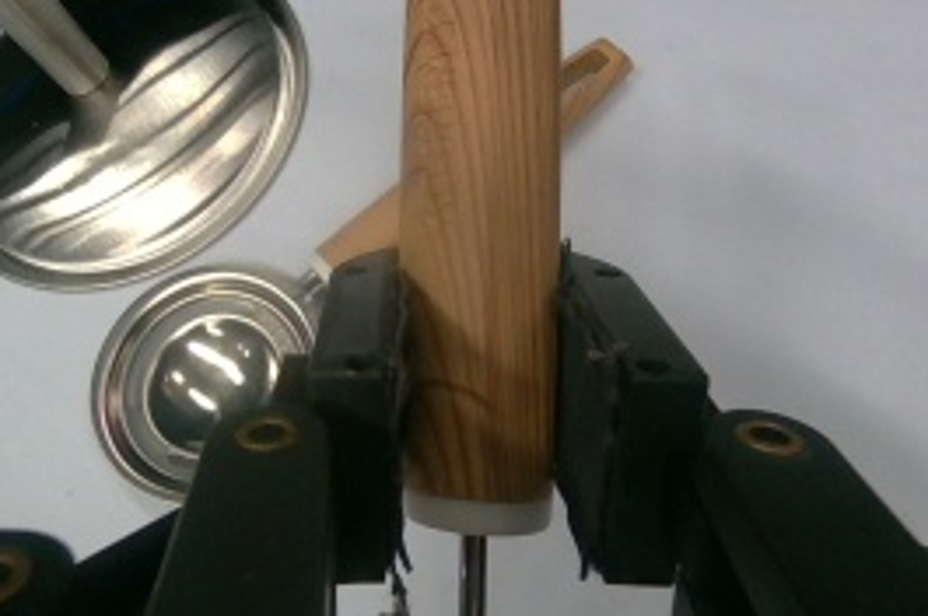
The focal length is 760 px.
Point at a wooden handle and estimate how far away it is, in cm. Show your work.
Position in the image: (478, 211)
Endpoints: (404, 199), (558, 199)
Size in pixels = 558 - 404 = 154 px
Physical size ≈ 2.0 cm
Depth = focal length * physical size / size in pixels = 760 * 2.0 / 154 = 9.9 cm
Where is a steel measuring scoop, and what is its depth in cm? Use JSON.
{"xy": [117, 117], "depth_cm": 27.5}
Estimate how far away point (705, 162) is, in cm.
24.0
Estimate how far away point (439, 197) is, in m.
0.10
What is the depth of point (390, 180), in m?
0.26
